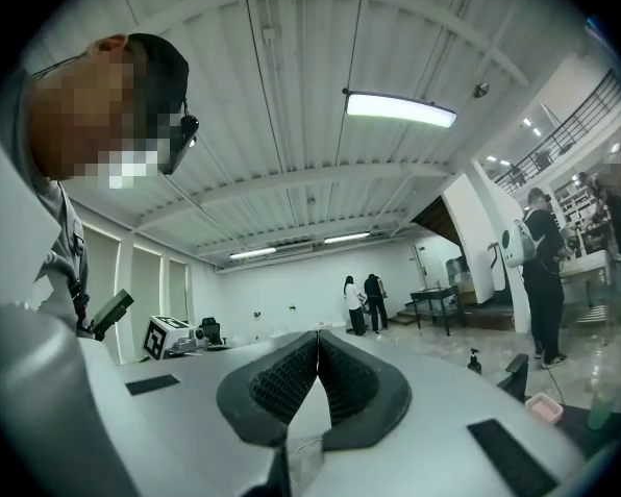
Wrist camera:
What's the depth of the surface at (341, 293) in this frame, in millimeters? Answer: approximately 4603mm
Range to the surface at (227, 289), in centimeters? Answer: approximately 474.7cm
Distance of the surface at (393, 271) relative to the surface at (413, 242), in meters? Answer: approximately 1.385m
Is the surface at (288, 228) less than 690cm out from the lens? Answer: yes
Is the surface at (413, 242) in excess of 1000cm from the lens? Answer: no
